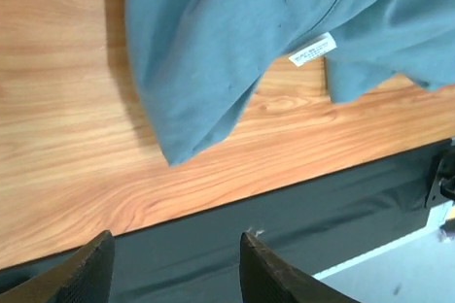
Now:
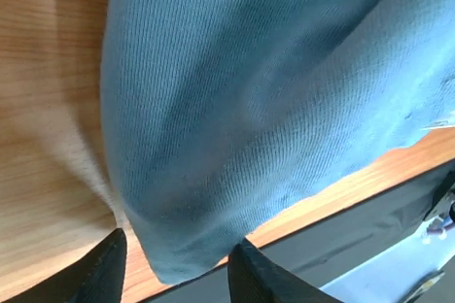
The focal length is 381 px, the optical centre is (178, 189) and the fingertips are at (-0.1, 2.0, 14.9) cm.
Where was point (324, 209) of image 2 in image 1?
[305, 169]
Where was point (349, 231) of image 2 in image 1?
[340, 201]
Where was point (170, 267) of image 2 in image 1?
[173, 141]
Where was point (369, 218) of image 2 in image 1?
[360, 192]
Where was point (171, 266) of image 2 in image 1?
[174, 140]
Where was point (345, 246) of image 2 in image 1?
[343, 217]
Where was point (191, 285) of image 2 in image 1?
[209, 214]
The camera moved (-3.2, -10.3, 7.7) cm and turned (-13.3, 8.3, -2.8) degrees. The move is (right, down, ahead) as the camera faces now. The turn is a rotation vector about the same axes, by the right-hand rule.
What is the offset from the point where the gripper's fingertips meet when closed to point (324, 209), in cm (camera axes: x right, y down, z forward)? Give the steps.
In image 1: (305, 169)
Lens distortion: small
Corrected for the turn = (305, 169) rotated by (13.3, -8.3, 2.8) degrees = (252, 85)
Shift in y = 85 − 209 = -124 px
Pixels from centre = 85 − 189 = -104 px
Depth = (focal length × move down − pixels from centre × move ahead) ÷ shift = (381 × (-10.3) − (-104) × 7.7) ÷ (-124) = (-3924.3 − (-800.8)) ÷ (-124) = -3123.5 ÷ (-124) = 25.2 cm
Right of the camera = (x − centre x) × depth ÷ focal length = (324 − 178) × 25.2 ÷ 381 = 9.7 cm
Down from the camera = (y − centre y) × depth ÷ focal length = (209 − 189) × 25.2 ÷ 381 = 1.3 cm
Offset = (right, down, depth) − fingertips = (9.7, 1.3, 25.2) − (-0.1, 2.0, 14.9) = (9.8, -0.7, 10.3) cm
Would the fingertips close on that exact spot? no
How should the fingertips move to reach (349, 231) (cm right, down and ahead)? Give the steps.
In image 1: (340, 201)
Lens distortion: small
Corrected for the turn = (340, 201) rotated by (13.3, -8.3, 2.8) degrees = (282, 119)
Shift in y = 119 − 231 = -112 px
Pixels from centre = 119 − 189 = -70 px
Depth = (focal length × move down − pixels from centre × move ahead) ÷ shift = (381 × (-10.3) − (-70) × 7.7) ÷ (-112) = (-3924.3 − (-539)) ÷ (-112) = -3385.3 ÷ (-112) = 30.2 cm
Right of the camera ≈ 13.7 cm
Down from the camera ≈ 3.4 cm
Offset = (right, down, depth) − fingertips = (13.7, 3.4, 30.2) − (-0.1, 2.0, 14.9) = (13.8, 1.4, 15.3) cm
Would the fingertips close on that exact spot? no
